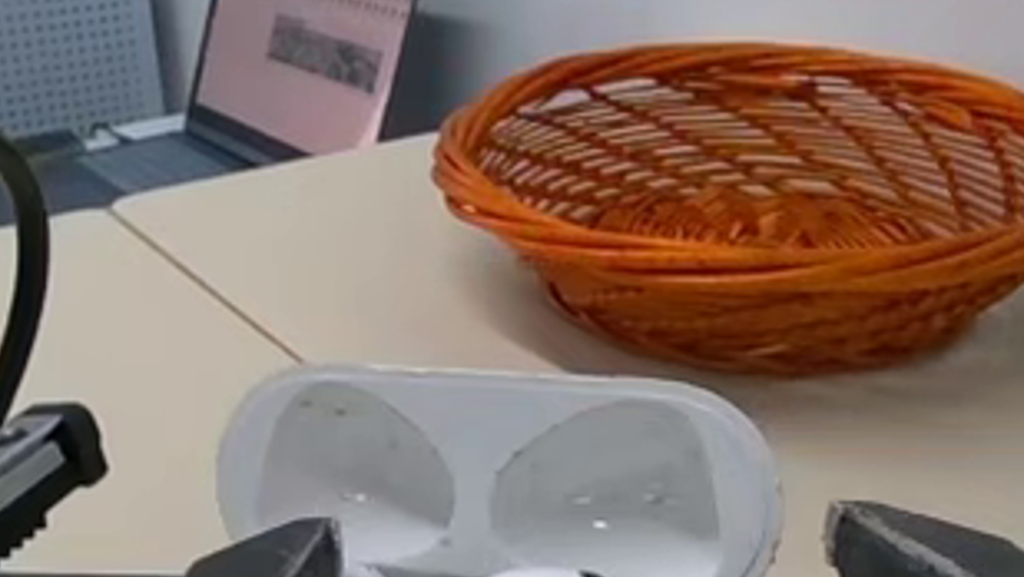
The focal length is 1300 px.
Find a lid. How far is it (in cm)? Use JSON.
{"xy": [458, 479], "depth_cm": 13.0}
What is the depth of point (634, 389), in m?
0.124
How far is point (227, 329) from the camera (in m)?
0.576
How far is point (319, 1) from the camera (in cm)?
114.5
